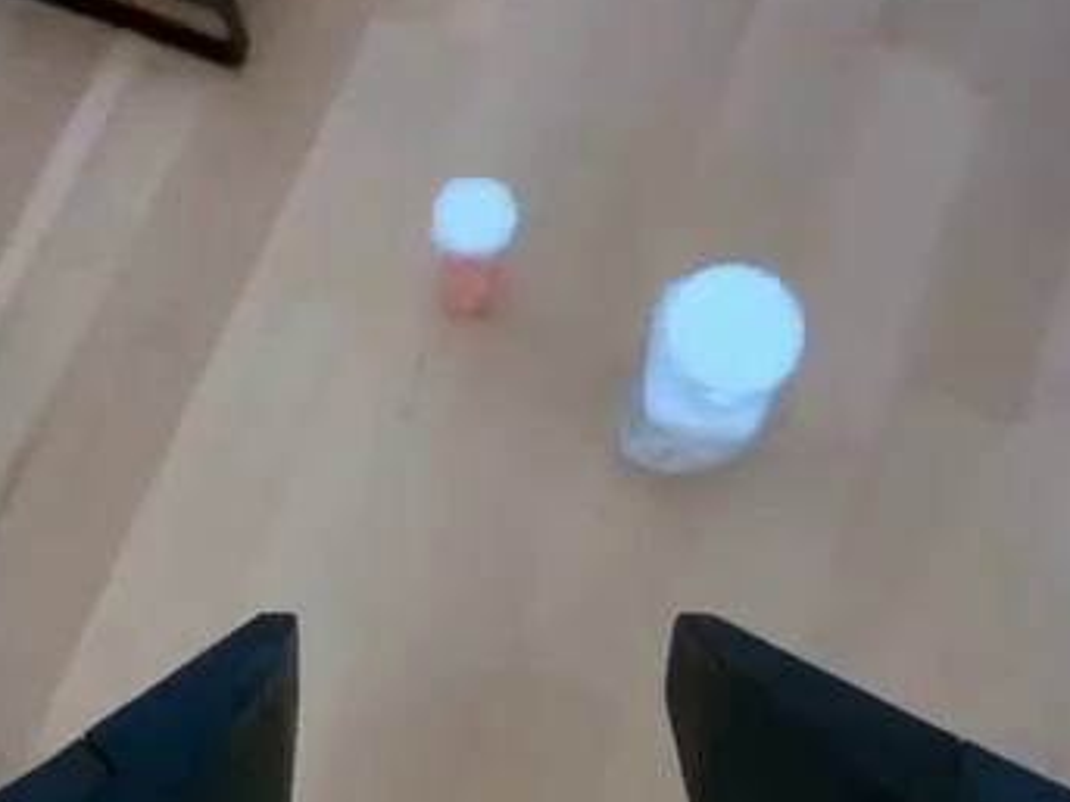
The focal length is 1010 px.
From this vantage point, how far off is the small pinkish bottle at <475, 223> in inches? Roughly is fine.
~13 inches
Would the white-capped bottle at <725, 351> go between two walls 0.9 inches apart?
no
